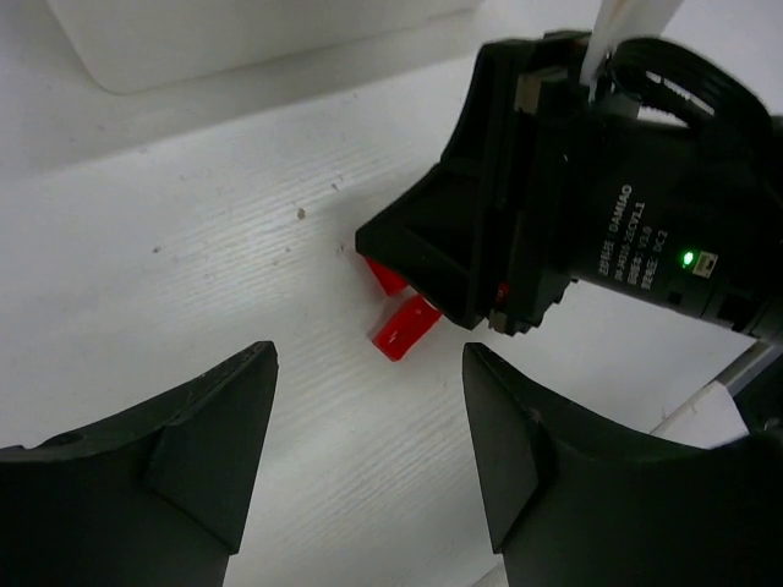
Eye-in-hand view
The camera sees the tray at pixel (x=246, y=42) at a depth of 22.5cm.
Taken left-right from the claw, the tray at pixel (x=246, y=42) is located 6.4cm left.
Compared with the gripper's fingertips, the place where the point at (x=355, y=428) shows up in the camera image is lower.
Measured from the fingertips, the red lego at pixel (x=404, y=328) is 9.3cm away.
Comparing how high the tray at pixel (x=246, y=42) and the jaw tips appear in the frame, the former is higher.
